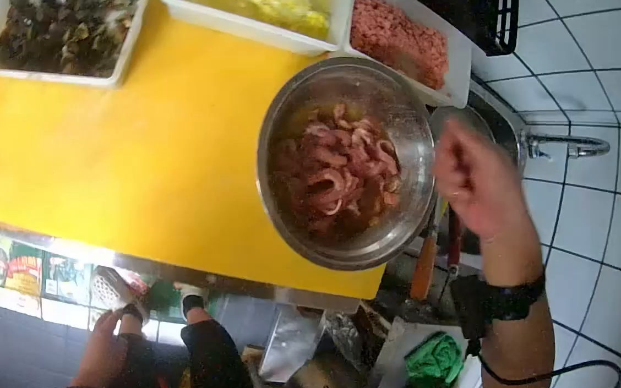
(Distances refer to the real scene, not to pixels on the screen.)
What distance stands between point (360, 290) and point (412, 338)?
19.0 cm

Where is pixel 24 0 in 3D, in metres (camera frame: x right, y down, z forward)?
(-0.306, -0.241, 0.236)

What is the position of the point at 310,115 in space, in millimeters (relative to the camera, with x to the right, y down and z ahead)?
(2, -97, 413)

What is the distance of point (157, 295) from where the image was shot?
1.042 m

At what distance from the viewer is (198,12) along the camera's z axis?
0.300 meters

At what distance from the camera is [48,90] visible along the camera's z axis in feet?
0.956

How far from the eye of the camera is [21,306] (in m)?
0.831

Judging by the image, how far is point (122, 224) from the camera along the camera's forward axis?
1.164 feet

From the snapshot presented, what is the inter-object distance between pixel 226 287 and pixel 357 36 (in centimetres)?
93.4

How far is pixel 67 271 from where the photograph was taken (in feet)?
2.985

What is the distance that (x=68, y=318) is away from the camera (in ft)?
3.002

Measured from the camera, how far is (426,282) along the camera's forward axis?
0.474m

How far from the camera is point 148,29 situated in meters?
0.324

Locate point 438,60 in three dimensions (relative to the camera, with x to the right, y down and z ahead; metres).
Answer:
(0.203, -0.204, 0.465)
